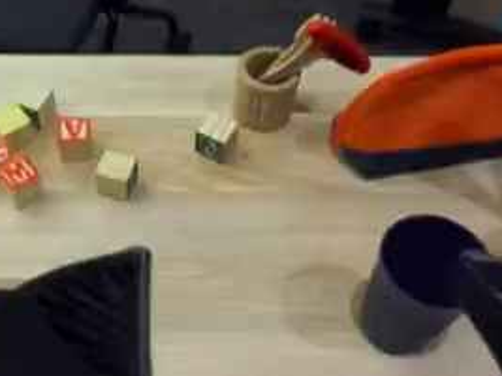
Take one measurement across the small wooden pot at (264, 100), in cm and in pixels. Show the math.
Real size ≈ 8.0 cm
Opposite edges: (262, 131), (269, 46)
Size in the image = √((269 − 262)² + (131 − 46)²) = 85 px
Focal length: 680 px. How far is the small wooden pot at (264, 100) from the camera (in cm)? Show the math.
Distance = focal length × real size / size in the image = 680 × 8.0 / 85 = 64.0 cm
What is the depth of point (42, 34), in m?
1.369
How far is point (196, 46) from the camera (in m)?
1.985
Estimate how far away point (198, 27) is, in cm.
203.4
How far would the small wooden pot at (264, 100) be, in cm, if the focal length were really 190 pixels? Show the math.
Distance = focal length × real size / size in the image = 190 × 8.0 / 85 = 17.9 cm
